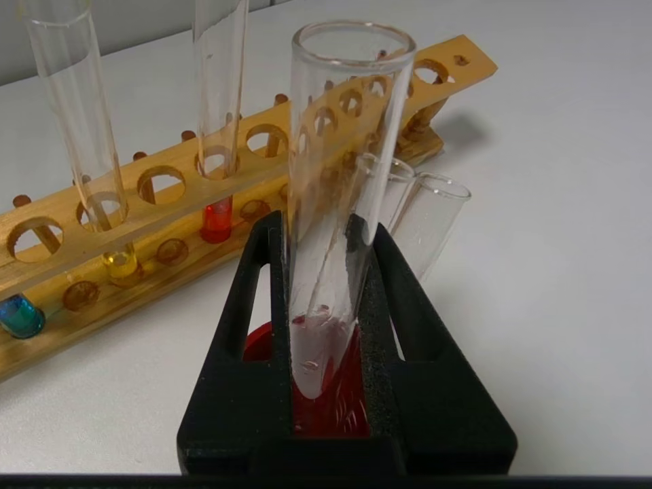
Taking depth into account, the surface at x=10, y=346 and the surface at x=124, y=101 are 20cm apart.
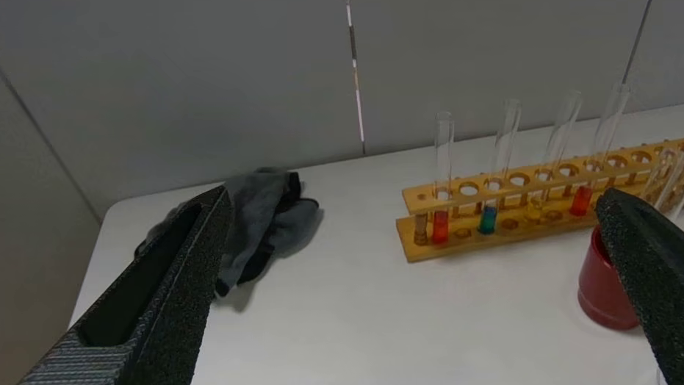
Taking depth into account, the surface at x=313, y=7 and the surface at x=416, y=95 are 19cm apart.
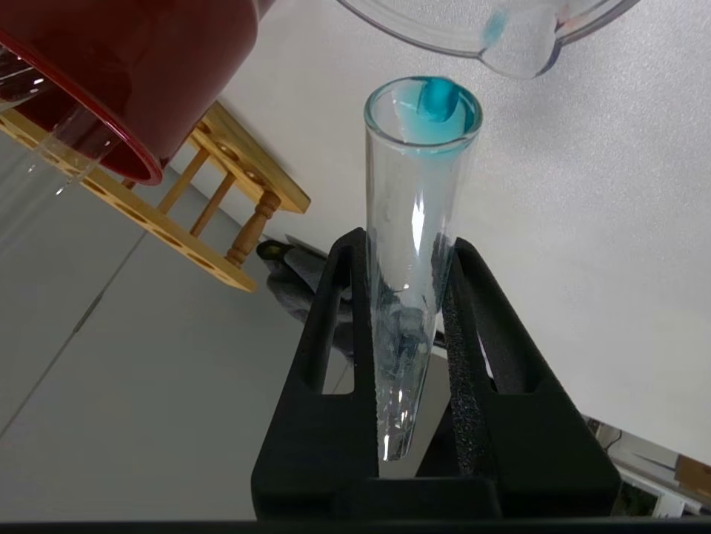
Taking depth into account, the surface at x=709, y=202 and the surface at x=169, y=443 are 61cm apart.
